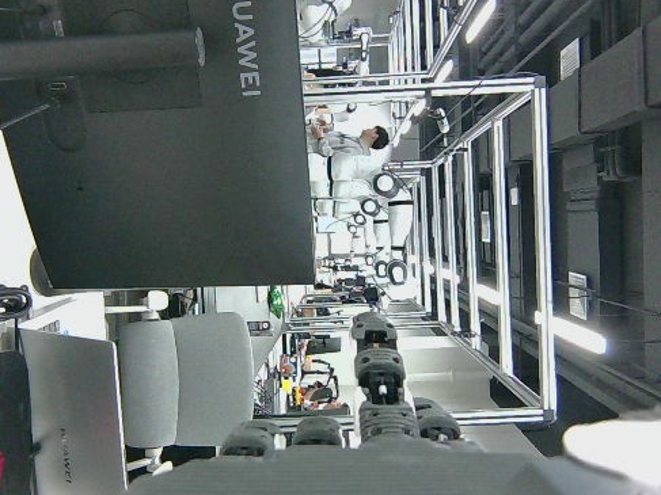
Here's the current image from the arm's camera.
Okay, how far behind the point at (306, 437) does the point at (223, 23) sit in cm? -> 43.5
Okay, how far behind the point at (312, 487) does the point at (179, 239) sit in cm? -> 61.1
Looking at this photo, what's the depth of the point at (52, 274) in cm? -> 74.3
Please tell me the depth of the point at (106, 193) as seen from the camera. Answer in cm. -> 68.9
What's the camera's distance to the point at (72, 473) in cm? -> 75.8
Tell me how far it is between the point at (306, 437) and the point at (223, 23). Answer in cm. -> 51.9
